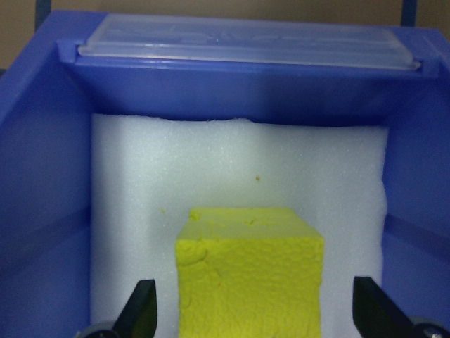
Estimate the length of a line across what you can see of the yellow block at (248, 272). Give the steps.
Actual span ≈ 5.6 cm
Edge pixels: (178, 272), (321, 272)
Span in the image = 321 - 178 = 143 px
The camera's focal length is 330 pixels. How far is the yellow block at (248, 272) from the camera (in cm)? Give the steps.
Depth = focal length * actual span / span in the image = 330 * 5.6 / 143 = 12.9 cm
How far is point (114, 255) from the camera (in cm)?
18.6
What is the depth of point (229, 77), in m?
0.153
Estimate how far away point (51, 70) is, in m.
0.139
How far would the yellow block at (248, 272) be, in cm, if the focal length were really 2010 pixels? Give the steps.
Depth = focal length * actual span / span in the image = 2010 * 5.6 / 143 = 78.7 cm
